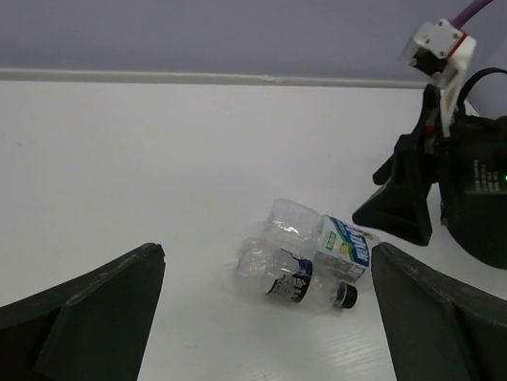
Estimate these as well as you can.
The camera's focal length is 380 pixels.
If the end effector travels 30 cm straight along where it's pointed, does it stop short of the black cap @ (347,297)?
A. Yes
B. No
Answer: B
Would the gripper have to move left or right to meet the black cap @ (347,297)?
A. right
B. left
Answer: A
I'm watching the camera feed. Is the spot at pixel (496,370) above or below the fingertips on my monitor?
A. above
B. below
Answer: B
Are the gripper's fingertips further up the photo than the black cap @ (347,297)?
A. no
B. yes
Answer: B
